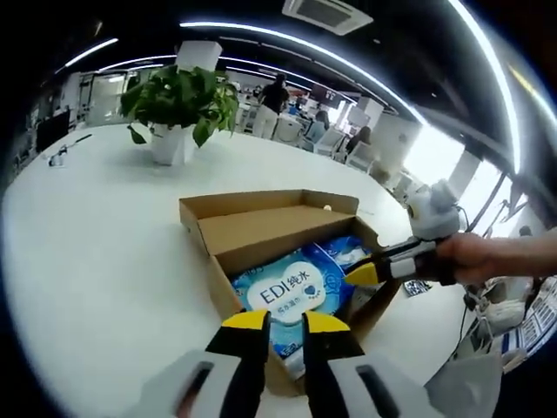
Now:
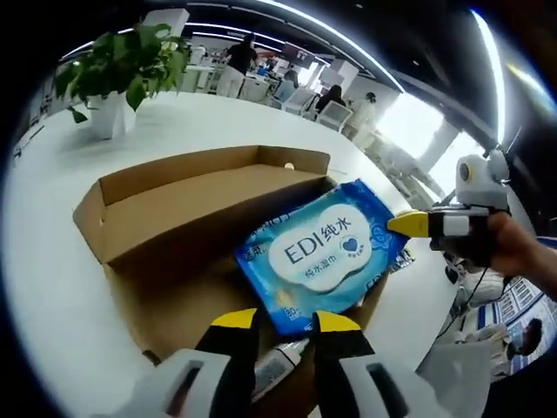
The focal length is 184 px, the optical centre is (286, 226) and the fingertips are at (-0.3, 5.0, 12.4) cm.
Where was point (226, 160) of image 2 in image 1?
[280, 200]
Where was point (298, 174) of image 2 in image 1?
[335, 214]
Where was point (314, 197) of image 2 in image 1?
[347, 233]
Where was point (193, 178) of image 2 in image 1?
[255, 212]
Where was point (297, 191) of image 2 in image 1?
[334, 227]
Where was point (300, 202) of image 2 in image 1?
[336, 236]
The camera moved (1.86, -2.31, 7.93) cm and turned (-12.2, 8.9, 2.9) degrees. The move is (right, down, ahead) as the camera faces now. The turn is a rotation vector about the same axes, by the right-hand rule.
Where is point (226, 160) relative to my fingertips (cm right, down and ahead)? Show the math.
Same point in image 1: (280, 200)
Lens distortion: too large to triangulate
Estimated depth ≈ 29.3 cm
Right of the camera ≈ -10.4 cm
Down from the camera ≈ -11.5 cm
From the fingertips = (right, down, depth) − fingertips = (-10.4, -11.5, 29.3) − (-0.3, 5.0, 12.4) = (-10.1, -16.5, 16.9) cm
Between the fingers? no
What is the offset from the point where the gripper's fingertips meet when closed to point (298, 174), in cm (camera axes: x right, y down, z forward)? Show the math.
Same point in image 1: (335, 214)
Lens distortion: small
Corrected for the turn = (335, 214) rotated by (12.2, -8.9, -2.9) degrees = (305, 173)
Disparity in x = 305 − 298 = 7 px, too small to triangulate
Estimated depth ≈ 26.7 cm
Right of the camera ≈ 1.8 cm
Down from the camera ≈ -7.8 cm
From the fingertips = (right, down, depth) − fingertips = (1.8, -7.8, 26.7) − (-0.3, 5.0, 12.4) = (2.1, -12.8, 14.3) cm
Between the fingers? no
